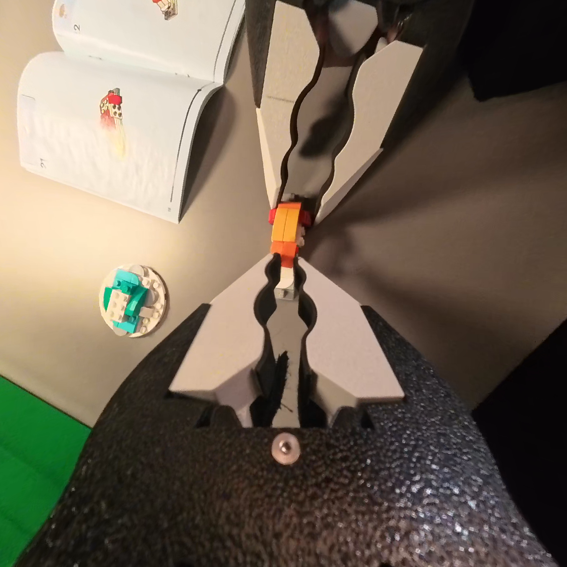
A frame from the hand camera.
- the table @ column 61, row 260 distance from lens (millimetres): 226
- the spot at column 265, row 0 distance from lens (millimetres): 105
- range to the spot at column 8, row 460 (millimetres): 161
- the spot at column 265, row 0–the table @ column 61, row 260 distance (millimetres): 258
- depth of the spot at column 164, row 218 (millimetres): 207
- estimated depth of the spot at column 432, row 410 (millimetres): 60
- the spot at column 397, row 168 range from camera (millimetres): 174
